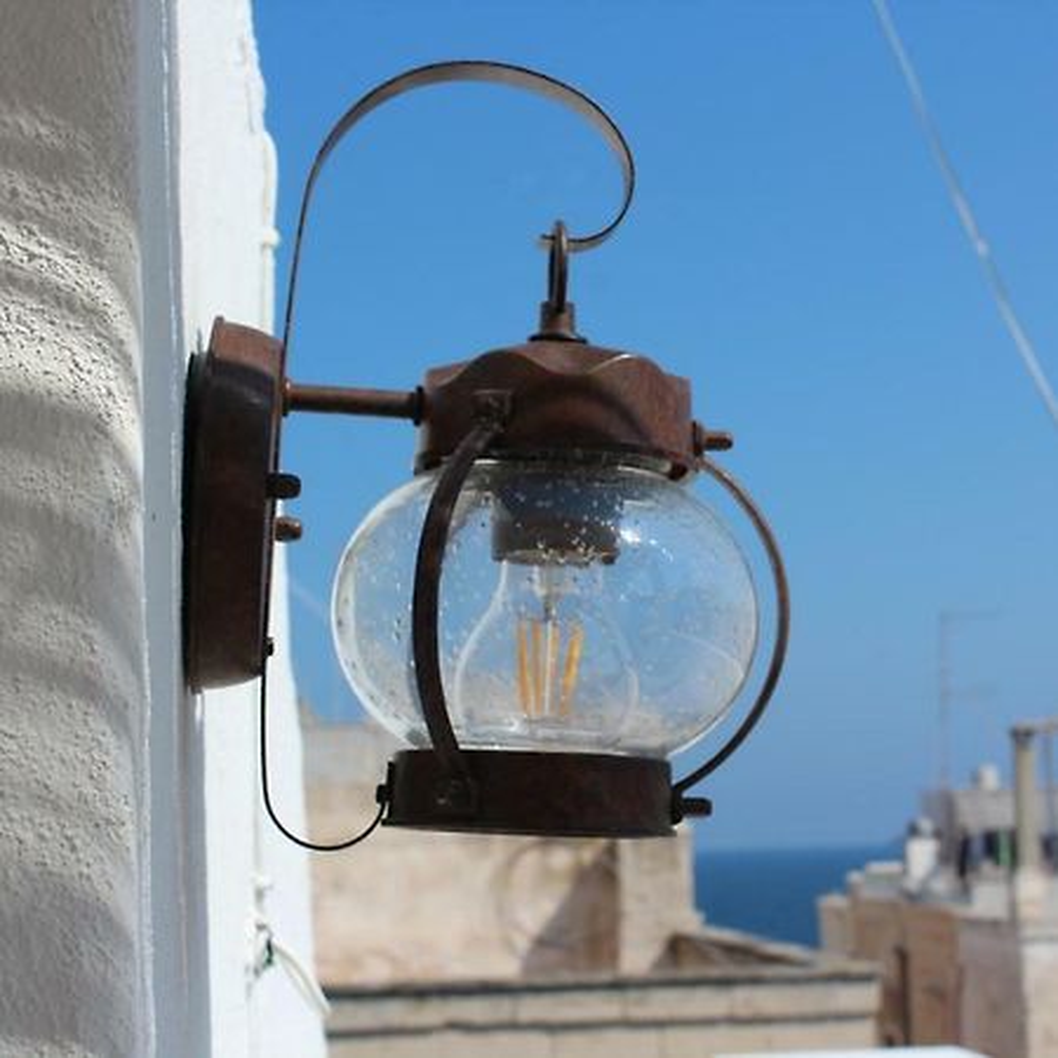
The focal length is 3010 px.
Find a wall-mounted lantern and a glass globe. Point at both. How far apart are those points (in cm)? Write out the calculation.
Wall-mounted lantern: pixel (497, 563), depth ≈ 108.6 cm
Glass globe: pixel (553, 612), depth ≈ 108.9 cm
Gap in the image plane ≈ 2.7 cm
Depth gap = 108.9 − 108.6 = 0.3 cm
Distance = √(gap in the image plane² + depth gap²) = √(2.7² + 0.3²) = 2.7 cm
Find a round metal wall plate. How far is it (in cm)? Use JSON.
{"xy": [231, 504], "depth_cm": 103.3}
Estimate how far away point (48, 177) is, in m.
0.865
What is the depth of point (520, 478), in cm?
108.3
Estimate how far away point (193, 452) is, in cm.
103.4
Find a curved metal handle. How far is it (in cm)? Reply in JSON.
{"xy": [431, 584], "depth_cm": 102.9}
